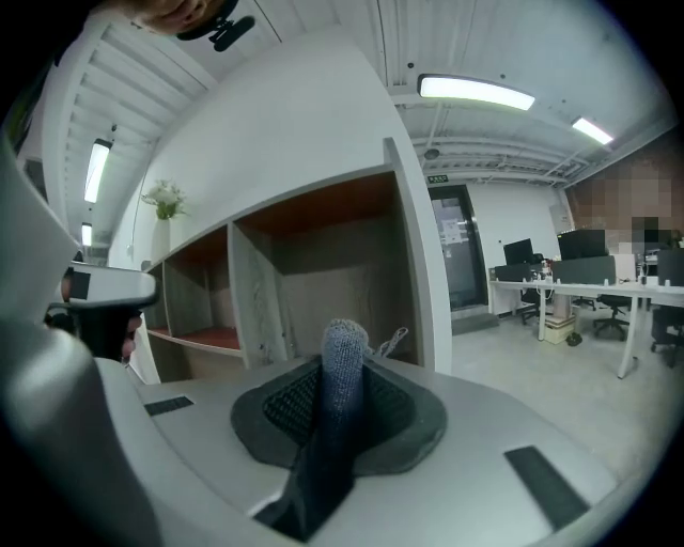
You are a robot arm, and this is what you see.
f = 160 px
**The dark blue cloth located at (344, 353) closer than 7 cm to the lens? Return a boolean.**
false

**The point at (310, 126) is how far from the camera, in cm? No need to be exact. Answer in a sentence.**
From the lens, the point at (310, 126) is about 33 cm away.

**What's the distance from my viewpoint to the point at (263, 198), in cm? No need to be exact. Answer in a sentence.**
The distance from the camera to the point at (263, 198) is 35 cm.

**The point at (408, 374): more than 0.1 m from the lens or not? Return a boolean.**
false

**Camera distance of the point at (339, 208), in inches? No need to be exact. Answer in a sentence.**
The depth of the point at (339, 208) is 9 in.

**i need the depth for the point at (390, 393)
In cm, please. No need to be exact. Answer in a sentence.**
The distance between the lens and the point at (390, 393) is 7 cm.

